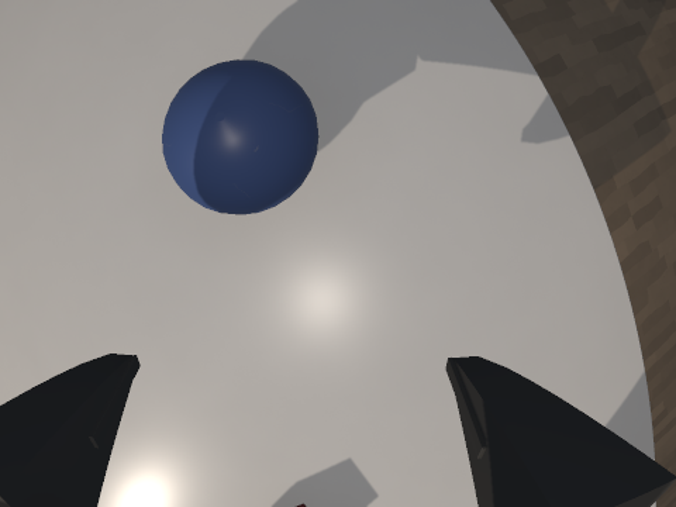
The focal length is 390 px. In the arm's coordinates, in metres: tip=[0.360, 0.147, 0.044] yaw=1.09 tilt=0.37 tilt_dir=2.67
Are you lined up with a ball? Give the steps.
Ball: at (240, 137)
Spot straight below the gripper: (301, 312)
Offset right in the image ≈ -0.014 m
Offset up in the image ≈ 0.064 m
Image right, in the arm's axes = (cos(yaw), sin(yaw)) = (cos(1.09), sin(1.09)) = (0.462, 0.887)
Image up, in the arm's axes = (-sin(yaw), cos(yaw)) = (-0.887, 0.462)
Move = offset right × image right + offset up × image up = -0.014 × (0.462, 0.887) + 0.064 × (-0.887, 0.462) = (-0.063, 0.017) m
New position = tip + move = (0.360, 0.147) + (-0.063, 0.017) = (0.297, 0.164) m
Length of the move = √((-0.063)² + 0.017²) = 0.065 m
Lined up (within 0.02 m)? 0.065 ≥ 0.02, so no
